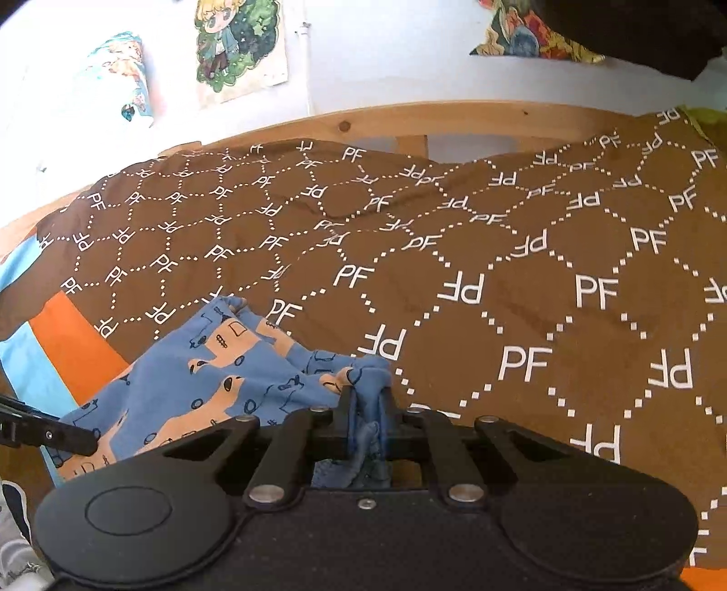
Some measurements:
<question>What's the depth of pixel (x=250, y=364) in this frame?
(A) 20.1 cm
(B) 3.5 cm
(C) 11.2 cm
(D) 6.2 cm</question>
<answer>A</answer>
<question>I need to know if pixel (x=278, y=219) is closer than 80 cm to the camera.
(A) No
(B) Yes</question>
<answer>B</answer>
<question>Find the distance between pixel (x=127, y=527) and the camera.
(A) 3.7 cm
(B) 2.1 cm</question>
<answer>A</answer>
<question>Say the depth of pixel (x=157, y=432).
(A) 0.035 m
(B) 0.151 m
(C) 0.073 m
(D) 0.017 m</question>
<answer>B</answer>
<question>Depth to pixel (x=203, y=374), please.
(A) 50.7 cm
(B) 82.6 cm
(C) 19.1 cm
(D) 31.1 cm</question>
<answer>C</answer>
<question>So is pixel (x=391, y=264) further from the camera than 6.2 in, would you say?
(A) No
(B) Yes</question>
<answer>B</answer>
